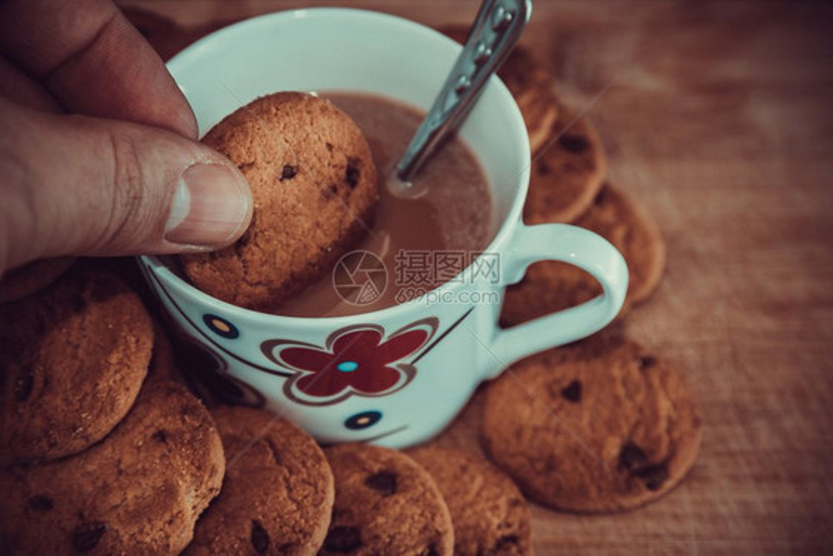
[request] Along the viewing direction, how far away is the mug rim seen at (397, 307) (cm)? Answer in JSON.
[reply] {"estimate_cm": 23.9}
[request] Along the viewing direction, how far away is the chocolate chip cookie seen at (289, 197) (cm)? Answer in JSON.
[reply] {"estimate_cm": 24.9}
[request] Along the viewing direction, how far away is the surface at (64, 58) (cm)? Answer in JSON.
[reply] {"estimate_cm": 28.2}
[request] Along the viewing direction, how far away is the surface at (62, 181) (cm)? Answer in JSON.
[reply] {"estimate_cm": 22.7}
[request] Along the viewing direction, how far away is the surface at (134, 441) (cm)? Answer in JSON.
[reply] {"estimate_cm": 26.6}
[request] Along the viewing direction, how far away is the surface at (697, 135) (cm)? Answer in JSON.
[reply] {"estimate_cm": 37.0}
